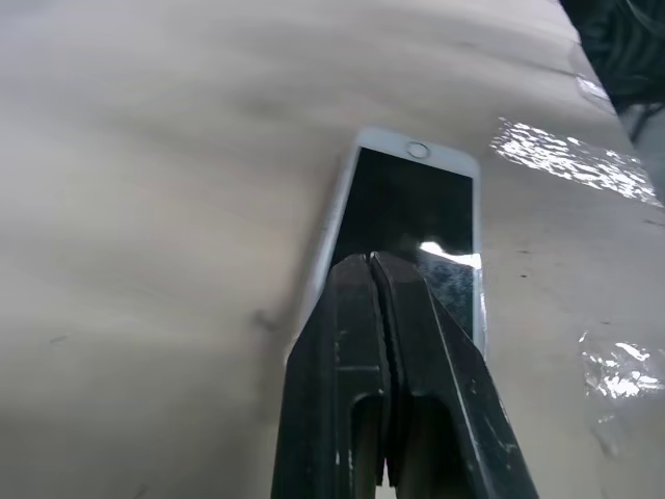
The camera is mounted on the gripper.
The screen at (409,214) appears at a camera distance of 0.162 m.
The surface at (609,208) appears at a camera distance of 0.201 m.
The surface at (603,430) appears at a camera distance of 0.124 m.
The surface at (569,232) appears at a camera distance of 0.182 m.
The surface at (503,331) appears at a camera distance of 0.140 m.
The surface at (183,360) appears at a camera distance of 0.116 m.
